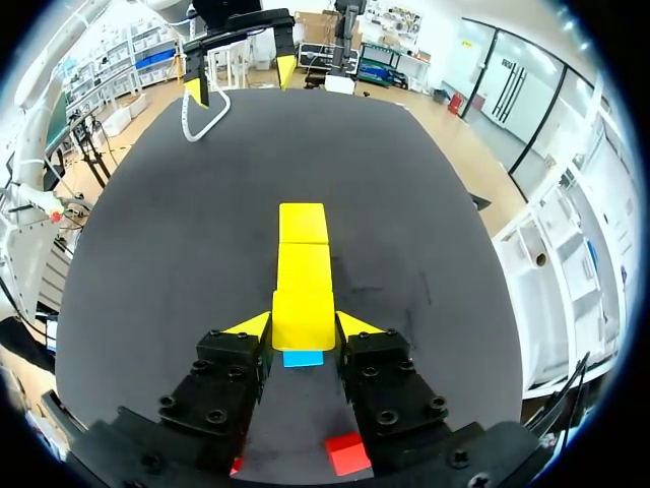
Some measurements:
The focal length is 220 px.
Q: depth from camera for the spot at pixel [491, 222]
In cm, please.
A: 143.2 centimeters.
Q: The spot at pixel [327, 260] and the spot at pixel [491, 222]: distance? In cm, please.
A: 208.8 centimeters.
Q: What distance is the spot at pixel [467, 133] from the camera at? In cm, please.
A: 251.8 centimeters.
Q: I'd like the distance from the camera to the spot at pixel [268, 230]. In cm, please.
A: 23.5 centimeters.
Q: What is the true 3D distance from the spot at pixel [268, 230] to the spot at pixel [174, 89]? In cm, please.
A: 377.6 centimeters.
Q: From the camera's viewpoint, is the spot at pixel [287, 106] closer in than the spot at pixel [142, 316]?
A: Nope.
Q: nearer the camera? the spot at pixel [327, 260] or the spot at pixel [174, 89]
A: The spot at pixel [327, 260].
